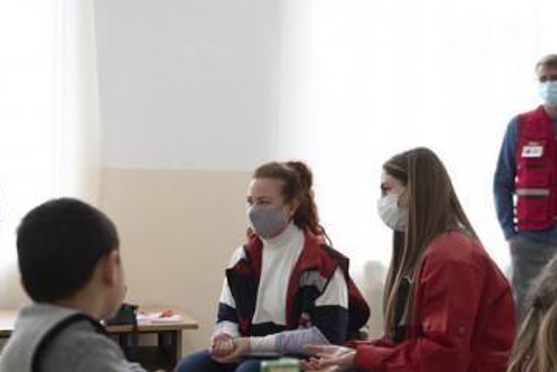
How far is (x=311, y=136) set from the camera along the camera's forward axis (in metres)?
4.47

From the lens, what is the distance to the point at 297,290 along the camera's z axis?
266 cm

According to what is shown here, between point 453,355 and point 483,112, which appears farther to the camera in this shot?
point 483,112

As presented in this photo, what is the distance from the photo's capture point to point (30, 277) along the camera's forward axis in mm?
1335

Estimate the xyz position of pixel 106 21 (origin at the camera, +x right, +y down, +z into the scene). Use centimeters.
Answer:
(-100, -96, 441)

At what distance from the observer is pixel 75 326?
1223mm

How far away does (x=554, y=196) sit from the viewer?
4.03m

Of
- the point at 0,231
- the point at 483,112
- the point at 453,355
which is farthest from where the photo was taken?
the point at 483,112

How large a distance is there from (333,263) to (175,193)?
1945 millimetres

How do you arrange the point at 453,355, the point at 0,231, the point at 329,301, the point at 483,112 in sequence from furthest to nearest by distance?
the point at 483,112 > the point at 0,231 > the point at 329,301 > the point at 453,355

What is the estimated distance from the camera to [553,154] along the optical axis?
4.05 metres

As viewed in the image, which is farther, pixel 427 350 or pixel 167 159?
pixel 167 159

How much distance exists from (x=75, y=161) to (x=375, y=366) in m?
2.62

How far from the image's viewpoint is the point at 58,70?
4.29 meters

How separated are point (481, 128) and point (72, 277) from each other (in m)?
3.87

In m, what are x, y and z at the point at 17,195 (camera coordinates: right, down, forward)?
(-1.45, 0.05, 4.14)

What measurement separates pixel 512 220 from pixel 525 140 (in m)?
0.44

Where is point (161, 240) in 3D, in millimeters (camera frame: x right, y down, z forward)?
(-696, 323, 4398)

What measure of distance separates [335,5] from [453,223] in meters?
2.65

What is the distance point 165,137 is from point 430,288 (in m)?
2.60

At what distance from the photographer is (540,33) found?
493 cm

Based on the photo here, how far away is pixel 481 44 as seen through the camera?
4.87m

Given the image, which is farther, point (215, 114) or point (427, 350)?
point (215, 114)
